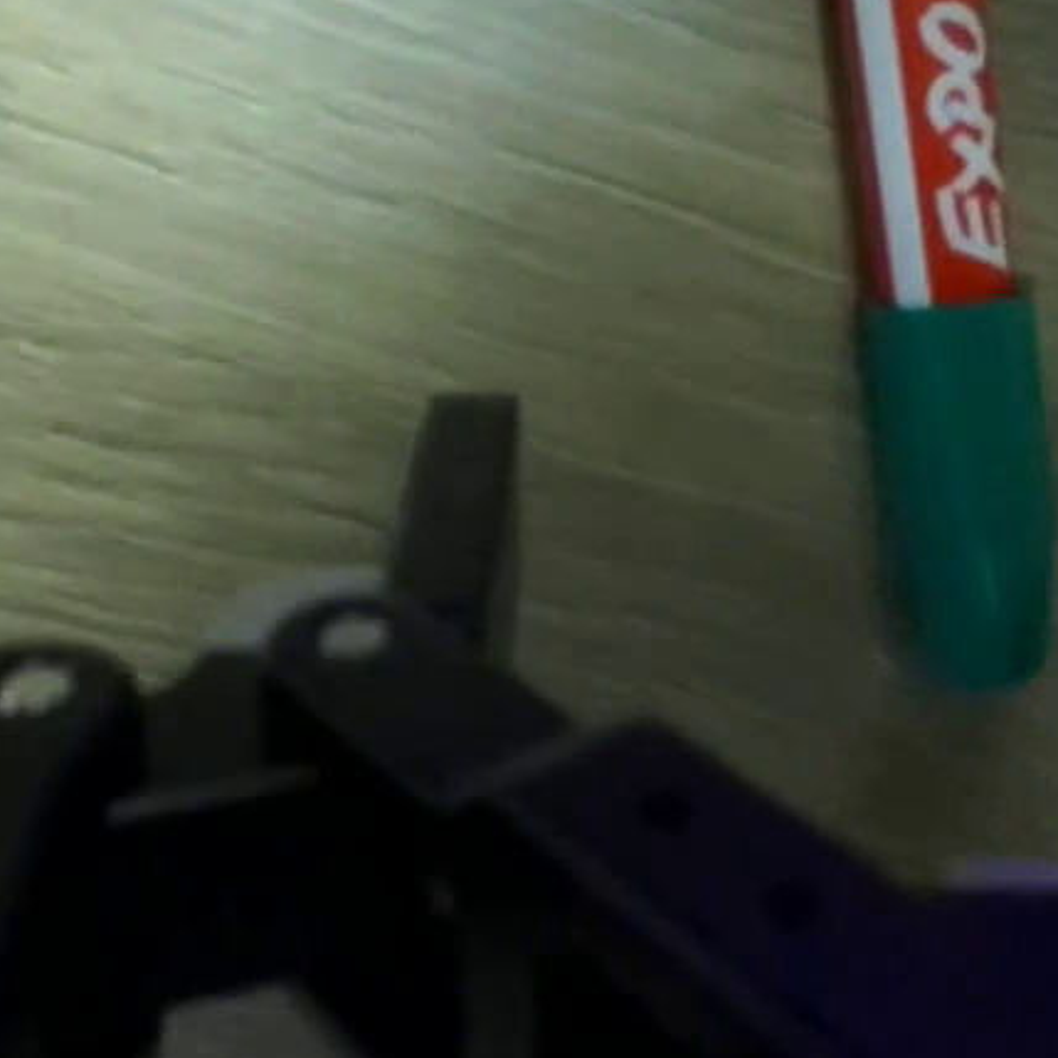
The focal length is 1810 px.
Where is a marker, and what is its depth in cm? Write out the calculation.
Location: (916, 35)
Opposite edges: (842, 160), (996, 142)
Apparent size = sqrt((996 - 842)^2 + (160 - 142)^2) = 155 px
Real size ≈ 1.9 cm
Depth = focal length * real size / apparent size = 1810 * 1.9 / 155 = 22.2 cm
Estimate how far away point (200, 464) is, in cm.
22.3
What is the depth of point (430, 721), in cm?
10.7
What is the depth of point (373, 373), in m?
0.225
